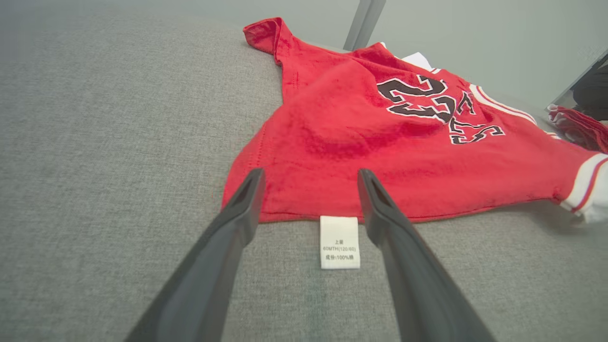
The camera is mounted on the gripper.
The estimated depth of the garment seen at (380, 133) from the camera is 20.4 centimetres.
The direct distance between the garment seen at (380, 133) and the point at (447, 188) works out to 7.1 centimetres.
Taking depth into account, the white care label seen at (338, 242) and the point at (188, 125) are 13.8 centimetres apart.
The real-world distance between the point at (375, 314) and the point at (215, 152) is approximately 14.5 centimetres.
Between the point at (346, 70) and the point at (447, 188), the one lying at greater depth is the point at (346, 70).
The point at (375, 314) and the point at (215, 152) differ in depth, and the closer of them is the point at (375, 314).
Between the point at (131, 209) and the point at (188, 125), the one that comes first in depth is the point at (131, 209).
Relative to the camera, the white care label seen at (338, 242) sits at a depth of 14.6 centimetres.
